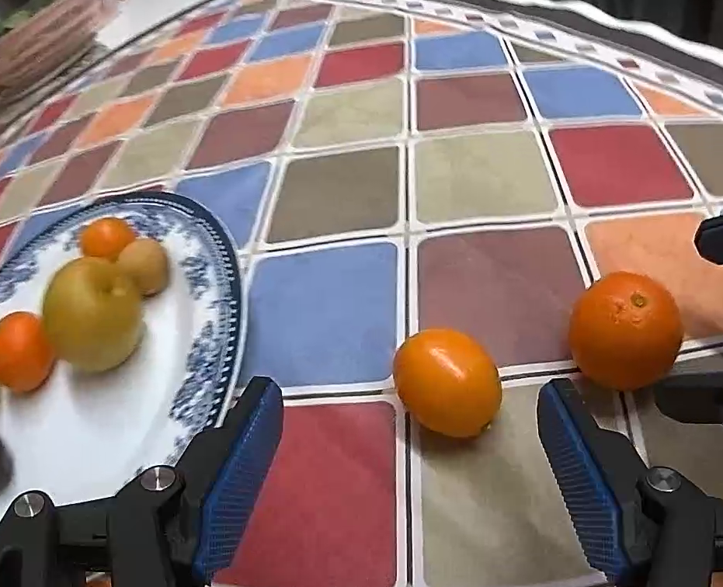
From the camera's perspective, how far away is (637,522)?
2.56 inches

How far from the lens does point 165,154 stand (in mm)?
305

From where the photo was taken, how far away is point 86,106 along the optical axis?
0.421 meters

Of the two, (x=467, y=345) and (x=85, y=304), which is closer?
(x=467, y=345)

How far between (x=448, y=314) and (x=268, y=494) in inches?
3.71

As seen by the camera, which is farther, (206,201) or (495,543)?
(206,201)

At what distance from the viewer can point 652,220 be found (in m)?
0.187

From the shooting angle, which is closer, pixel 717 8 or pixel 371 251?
pixel 371 251

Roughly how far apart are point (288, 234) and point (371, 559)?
15.0 cm

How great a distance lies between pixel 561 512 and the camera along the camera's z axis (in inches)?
5.04

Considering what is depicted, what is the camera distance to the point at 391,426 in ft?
0.521

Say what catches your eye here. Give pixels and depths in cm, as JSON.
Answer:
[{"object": "blue-and-white plate", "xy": [218, 358], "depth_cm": 17.6}, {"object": "smaller smooth orange", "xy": [449, 383], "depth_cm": 13.6}, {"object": "bigger round orange", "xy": [626, 331], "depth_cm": 12.8}]

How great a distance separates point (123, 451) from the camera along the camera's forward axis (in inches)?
6.63

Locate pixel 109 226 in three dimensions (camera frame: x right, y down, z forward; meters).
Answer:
(-0.131, -0.032, 0.221)

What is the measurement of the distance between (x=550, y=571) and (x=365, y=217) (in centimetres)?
16.9

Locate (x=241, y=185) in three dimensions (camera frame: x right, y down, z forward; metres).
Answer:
(-0.069, -0.060, 0.260)

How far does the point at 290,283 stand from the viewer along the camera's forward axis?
208 mm

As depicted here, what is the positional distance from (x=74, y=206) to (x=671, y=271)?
36.3 centimetres
